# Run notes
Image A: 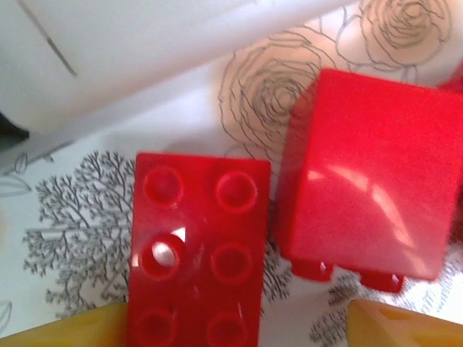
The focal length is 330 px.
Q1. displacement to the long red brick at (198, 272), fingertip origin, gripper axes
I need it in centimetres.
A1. left by 1.0, up by 2.3, back by 0.9

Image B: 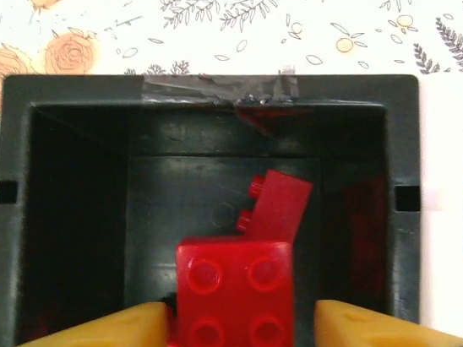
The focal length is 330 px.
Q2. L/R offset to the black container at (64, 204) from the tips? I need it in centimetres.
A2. left by 6.0

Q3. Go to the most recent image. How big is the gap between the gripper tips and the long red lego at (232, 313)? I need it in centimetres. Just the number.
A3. 0.6

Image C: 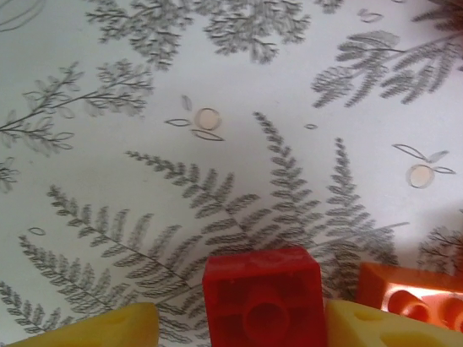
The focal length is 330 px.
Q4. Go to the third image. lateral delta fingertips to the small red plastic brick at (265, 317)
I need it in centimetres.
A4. right by 0.7

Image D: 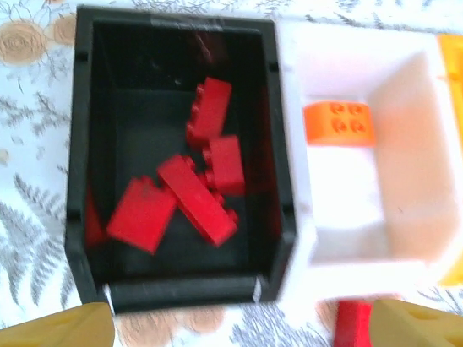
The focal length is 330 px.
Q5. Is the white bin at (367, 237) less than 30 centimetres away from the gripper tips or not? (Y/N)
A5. Y

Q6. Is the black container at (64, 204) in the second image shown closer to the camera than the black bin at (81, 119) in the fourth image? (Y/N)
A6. Y

